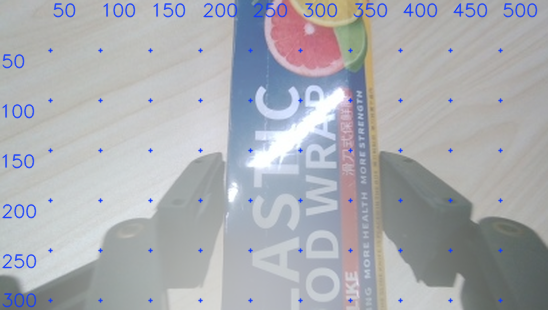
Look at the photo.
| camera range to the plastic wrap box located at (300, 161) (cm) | 7.9 |
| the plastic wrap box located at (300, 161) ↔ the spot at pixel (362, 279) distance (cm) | 3.8 |
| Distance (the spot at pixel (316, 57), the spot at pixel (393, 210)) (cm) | 5.0 |
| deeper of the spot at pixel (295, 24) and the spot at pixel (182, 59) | spot at pixel (182, 59) |
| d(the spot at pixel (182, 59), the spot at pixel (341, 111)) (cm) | 9.7 |
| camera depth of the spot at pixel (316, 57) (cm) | 8.7 |
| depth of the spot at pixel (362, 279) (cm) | 8.1 |
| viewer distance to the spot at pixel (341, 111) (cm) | 8.3 |
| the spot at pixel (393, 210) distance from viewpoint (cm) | 8.3 |
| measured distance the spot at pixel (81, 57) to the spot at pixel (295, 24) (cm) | 11.1 |
